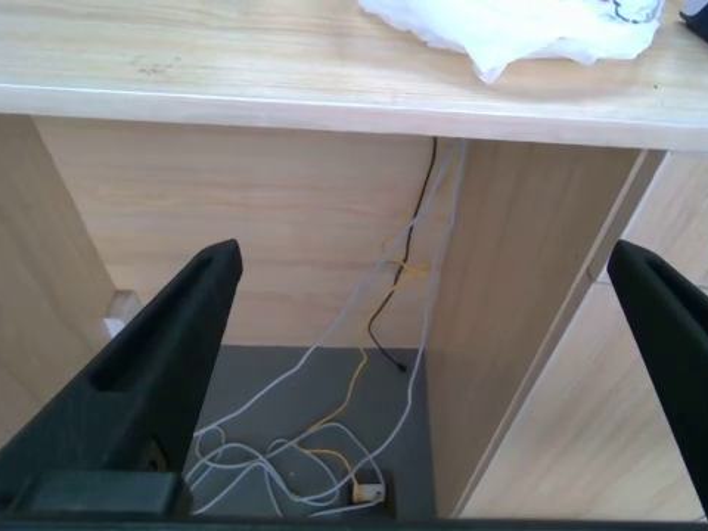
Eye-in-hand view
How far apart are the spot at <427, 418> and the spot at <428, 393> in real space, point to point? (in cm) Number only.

5.9

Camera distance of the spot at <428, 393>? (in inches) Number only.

46.4

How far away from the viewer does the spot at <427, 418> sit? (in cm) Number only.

116.4

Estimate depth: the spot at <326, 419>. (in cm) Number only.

116.7

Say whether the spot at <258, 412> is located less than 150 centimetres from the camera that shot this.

Yes.

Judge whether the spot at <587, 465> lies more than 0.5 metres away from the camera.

Yes.

